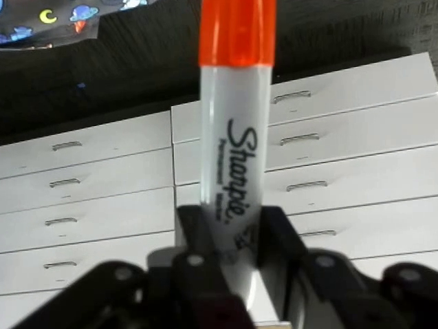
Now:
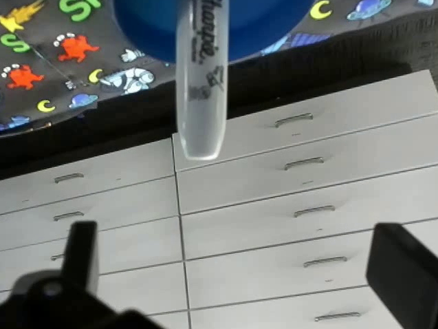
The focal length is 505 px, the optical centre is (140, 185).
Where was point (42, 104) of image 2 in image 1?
[45, 15]
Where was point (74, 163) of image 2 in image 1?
[72, 132]
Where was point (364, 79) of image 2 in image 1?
[364, 59]
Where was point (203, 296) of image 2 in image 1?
hidden
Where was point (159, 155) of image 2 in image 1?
[156, 127]
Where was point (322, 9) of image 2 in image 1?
out of view
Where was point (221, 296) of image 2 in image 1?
hidden
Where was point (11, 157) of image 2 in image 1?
[10, 123]
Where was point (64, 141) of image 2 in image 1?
[63, 109]
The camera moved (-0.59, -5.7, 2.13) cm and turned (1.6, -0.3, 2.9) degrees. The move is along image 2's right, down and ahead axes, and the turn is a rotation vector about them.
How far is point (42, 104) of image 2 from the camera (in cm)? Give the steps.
Same point in image 1: (45, 15)
Lens distortion: small
With the camera's turn undone = (45, 15) rotated by (-1.6, 0.3, -2.9) degrees = (41, 36)
Shift in y = 36 − 104 = -68 px
Pixels from centre = 36 − 185 = -149 px
Depth = (focal length × move down − pixels from centre × move ahead) ÷ shift = (505 × (-5.7) − (-149) × 2.13) ÷ (-68) = (-2878.5 − (-317.37)) ÷ (-68) = -2561.13 ÷ (-68) = 37.7 cm
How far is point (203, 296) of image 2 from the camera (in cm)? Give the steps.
Same point in image 1: hidden, so can't triangulate
Depth by eye ≈ 160.1 cm
